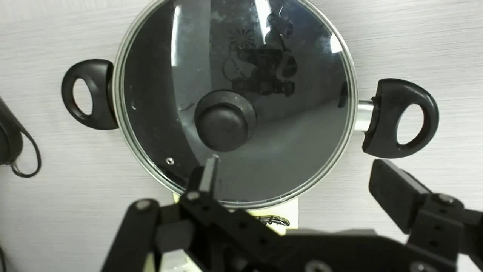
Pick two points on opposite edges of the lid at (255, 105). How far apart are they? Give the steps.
Real size ~ 24.8 cm
Opposite edges: (115, 105), (357, 105)
Size in the image = 357 - 115 = 242 px
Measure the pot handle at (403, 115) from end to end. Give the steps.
Real size ~ 7.6 cm
Opposite edges: (395, 157), (411, 82)
Size in the image = sqrt((411 - 395)**2 + (157 - 82)**2) = 77 px
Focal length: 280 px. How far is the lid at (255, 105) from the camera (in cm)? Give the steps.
Depth = focal length * real size / size in the image = 280 * 24.8 / 242 = 28.7 cm
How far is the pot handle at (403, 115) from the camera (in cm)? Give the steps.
Depth = focal length * real size / size in the image = 280 * 7.6 / 77 = 27.6 cm
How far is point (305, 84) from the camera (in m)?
0.27
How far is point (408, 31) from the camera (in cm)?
33.7
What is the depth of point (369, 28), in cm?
34.4
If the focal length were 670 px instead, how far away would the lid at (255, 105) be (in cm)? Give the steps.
Depth = focal length * real size / size in the image = 670 * 24.8 / 242 = 68.7 cm
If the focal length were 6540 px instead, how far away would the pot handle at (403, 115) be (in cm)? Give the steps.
Depth = focal length * real size / size in the image = 6540 * 7.6 / 77 = 645.5 cm
